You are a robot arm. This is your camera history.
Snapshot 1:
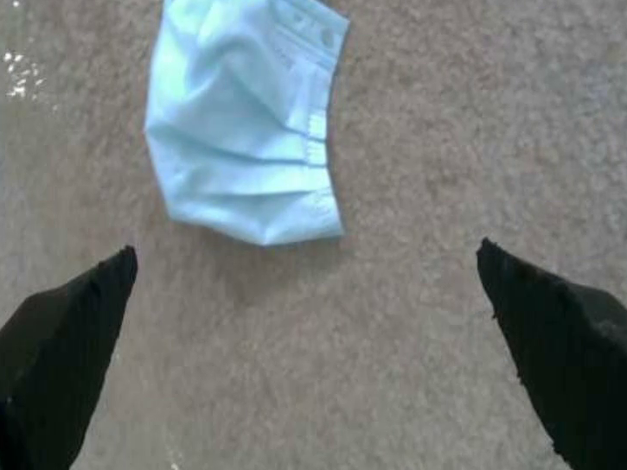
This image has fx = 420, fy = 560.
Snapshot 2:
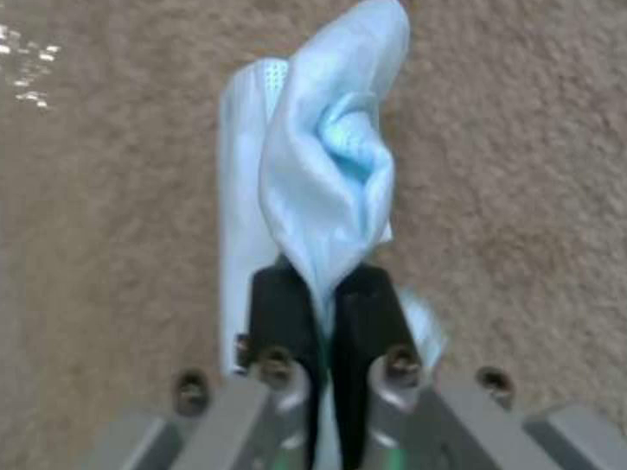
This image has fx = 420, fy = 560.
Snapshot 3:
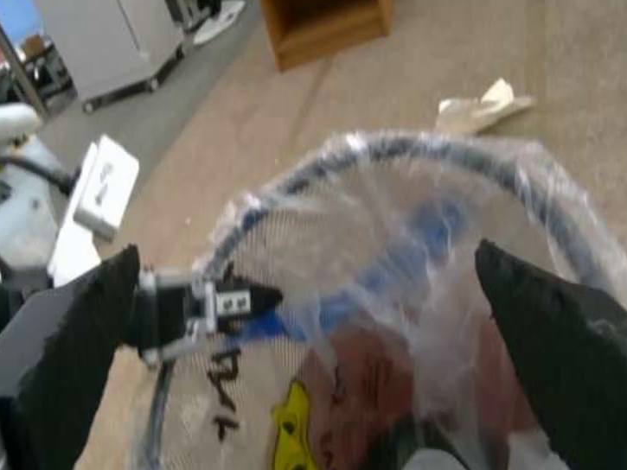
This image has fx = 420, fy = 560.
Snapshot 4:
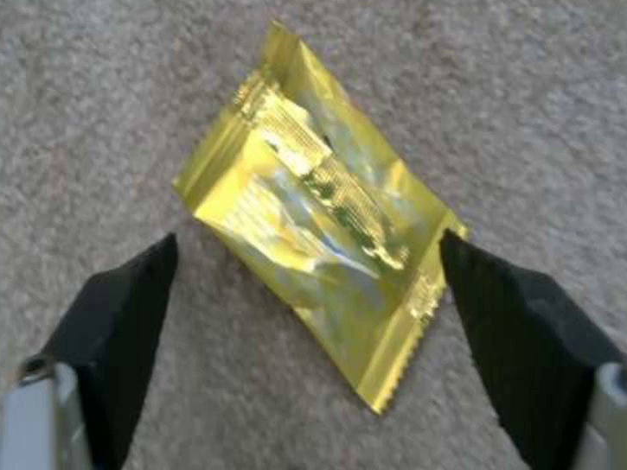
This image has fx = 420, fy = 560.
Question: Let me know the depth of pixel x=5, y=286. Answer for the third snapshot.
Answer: 21.2 cm.

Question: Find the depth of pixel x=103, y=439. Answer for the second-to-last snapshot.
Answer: 74.9 cm.

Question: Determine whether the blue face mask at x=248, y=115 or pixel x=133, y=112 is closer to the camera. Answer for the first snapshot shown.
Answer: The blue face mask at x=248, y=115.

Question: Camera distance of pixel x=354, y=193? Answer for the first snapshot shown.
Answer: 19.3 cm.

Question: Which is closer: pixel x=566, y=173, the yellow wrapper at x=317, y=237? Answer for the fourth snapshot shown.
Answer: The yellow wrapper at x=317, y=237.

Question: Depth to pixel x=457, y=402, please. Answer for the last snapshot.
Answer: 12.5 cm.

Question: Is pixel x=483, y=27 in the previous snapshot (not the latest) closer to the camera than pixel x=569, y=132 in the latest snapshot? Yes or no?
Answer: No.

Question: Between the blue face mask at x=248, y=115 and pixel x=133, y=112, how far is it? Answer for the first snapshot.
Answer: 7.4 cm.

